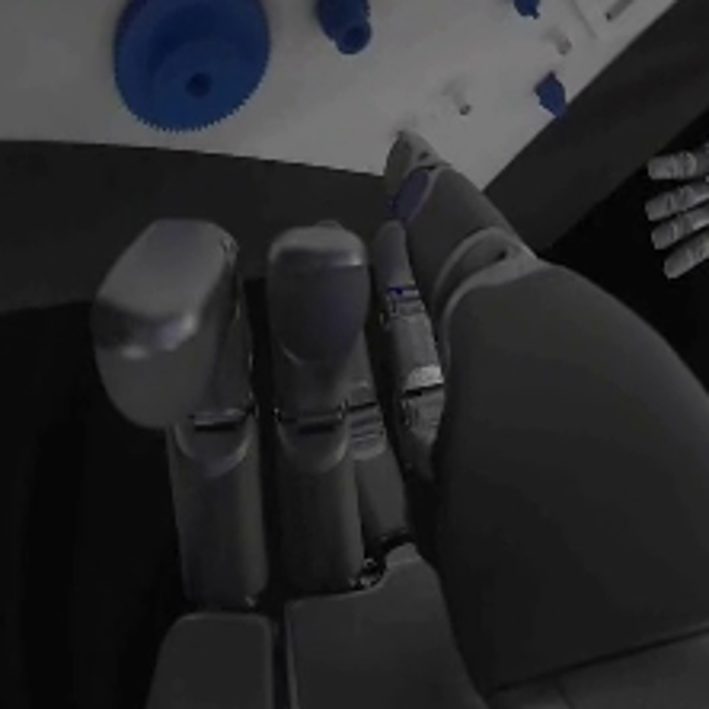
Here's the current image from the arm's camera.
<question>Distance of the spot at pixel (407, 119) relative to the spot at pixel (525, 84)? (in cm) Leave out the unit.</question>
<answer>9.9</answer>
<question>The spot at pixel (656, 138) — depth? (in cm) Leave out the unit.</question>
<answer>49.7</answer>
<question>From this vantage point, how far off is the spot at pixel (512, 106)? (in cm) Leave out the unit.</question>
<answer>29.0</answer>
<question>Say the depth of the spot at pixel (269, 116). (in cm) Leave out the unit.</question>
<answer>20.6</answer>
<question>I want to know how far the spot at pixel (656, 138) is from the spot at pixel (215, 154). (in cm) Leave out the unit.</question>
<answer>61.8</answer>
<question>From where this photo was taken, how far away is the spot at pixel (407, 119)? (in cm) Leave out the unit.</question>
<answer>25.5</answer>
